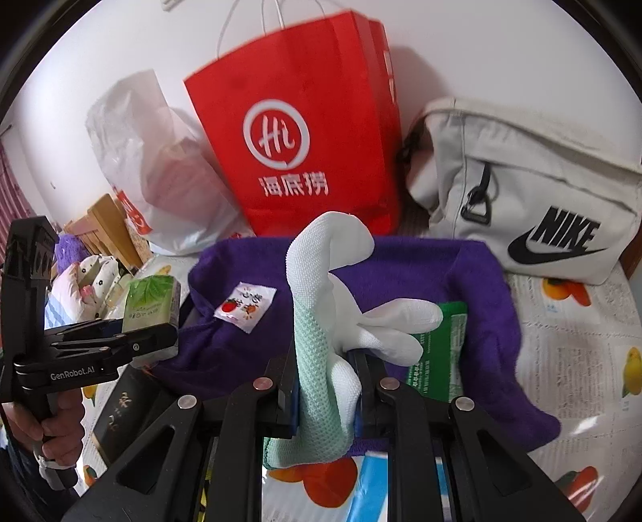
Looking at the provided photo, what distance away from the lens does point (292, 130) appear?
0.23 meters

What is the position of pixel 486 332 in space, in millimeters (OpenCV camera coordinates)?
(129, 47, 166)

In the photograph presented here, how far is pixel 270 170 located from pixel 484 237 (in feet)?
0.84

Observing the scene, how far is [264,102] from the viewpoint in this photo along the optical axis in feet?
0.69

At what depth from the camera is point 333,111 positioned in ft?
0.65

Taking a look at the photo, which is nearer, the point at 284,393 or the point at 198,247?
the point at 284,393

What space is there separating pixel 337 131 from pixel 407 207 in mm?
168

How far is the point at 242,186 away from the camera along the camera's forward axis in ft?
1.04

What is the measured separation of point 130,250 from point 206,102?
0.81m

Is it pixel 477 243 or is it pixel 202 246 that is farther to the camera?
pixel 202 246

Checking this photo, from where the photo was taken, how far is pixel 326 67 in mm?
166

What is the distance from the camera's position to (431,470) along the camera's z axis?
40 millimetres

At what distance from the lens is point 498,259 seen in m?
0.22

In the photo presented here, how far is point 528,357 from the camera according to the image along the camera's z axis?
0.545 ft

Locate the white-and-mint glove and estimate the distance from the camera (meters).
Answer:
[321,321], 0.088 meters

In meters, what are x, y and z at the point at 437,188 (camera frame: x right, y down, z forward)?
(0.122, -0.094, 0.243)

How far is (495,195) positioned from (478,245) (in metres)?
0.05

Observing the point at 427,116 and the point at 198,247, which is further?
the point at 198,247
